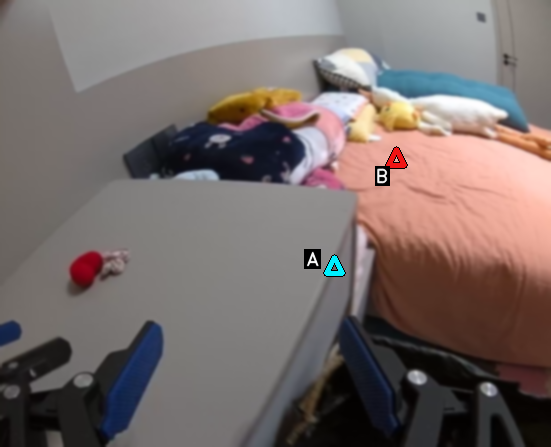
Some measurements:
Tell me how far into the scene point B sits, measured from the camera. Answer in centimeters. 95.2 centimeters
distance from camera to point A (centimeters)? 24.2 centimeters
